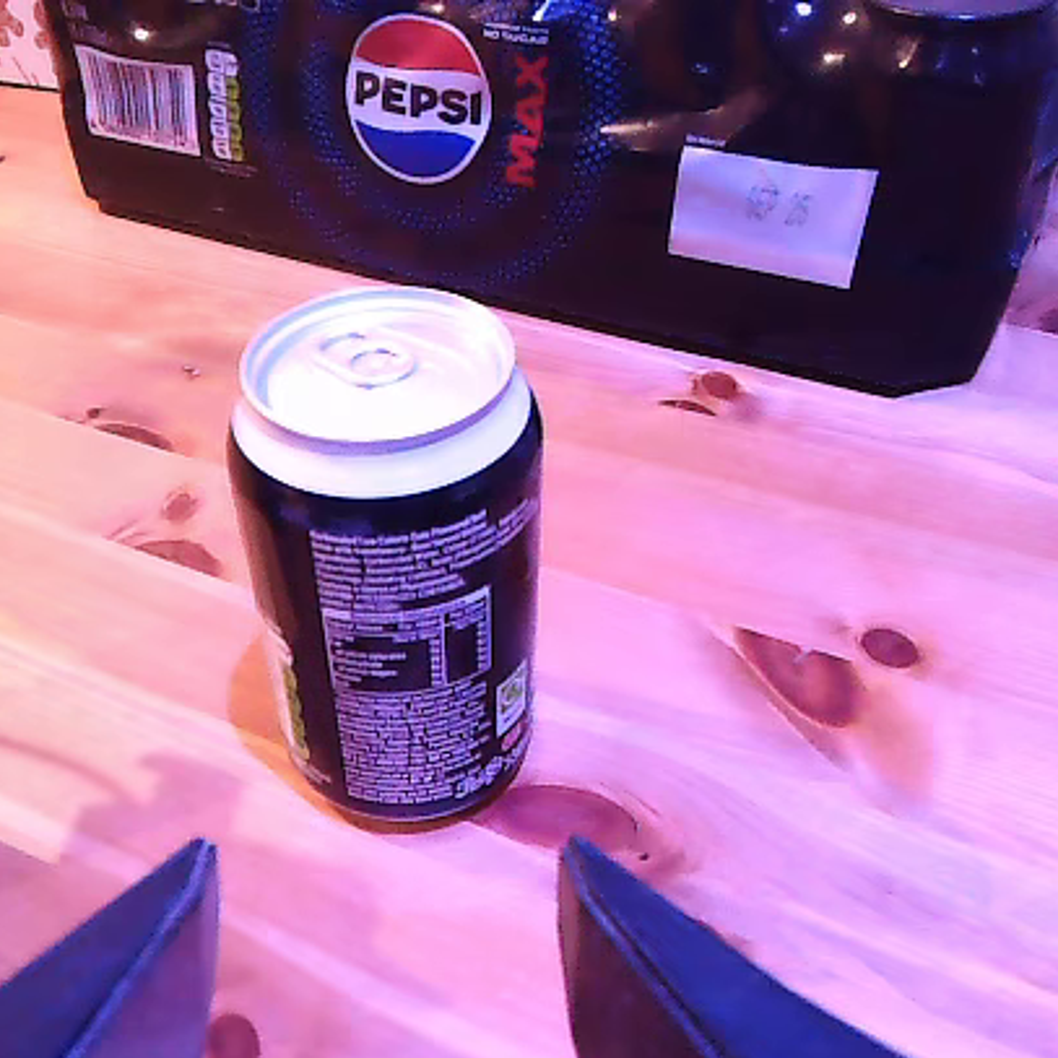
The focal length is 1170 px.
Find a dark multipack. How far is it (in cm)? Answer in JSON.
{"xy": [609, 154], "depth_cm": 39.5}
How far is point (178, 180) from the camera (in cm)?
50.3
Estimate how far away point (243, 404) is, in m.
0.232
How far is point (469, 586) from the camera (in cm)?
23.2
